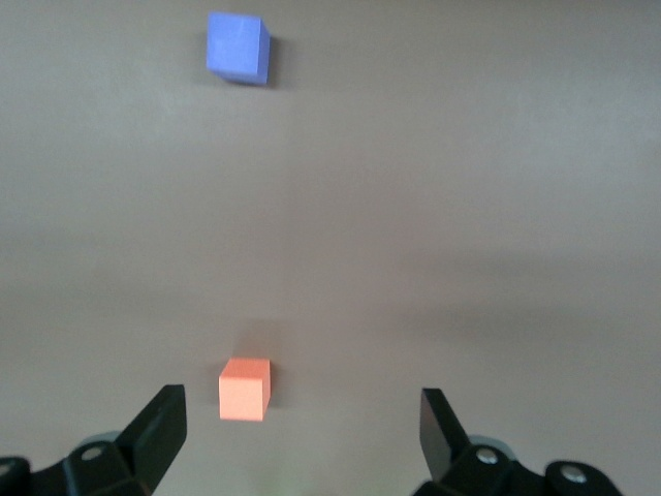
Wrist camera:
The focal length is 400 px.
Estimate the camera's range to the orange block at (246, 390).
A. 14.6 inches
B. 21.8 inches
B
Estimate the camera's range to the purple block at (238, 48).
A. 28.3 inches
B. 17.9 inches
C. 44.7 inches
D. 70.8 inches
B
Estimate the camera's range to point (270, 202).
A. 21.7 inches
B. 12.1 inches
A
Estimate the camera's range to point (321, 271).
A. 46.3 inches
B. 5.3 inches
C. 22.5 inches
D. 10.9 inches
C
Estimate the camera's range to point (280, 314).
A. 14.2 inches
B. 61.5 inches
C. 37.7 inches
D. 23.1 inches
D
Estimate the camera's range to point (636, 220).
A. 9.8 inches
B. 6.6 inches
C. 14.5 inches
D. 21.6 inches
D
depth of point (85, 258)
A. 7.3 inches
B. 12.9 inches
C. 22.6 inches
C
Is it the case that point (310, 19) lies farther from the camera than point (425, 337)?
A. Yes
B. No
B
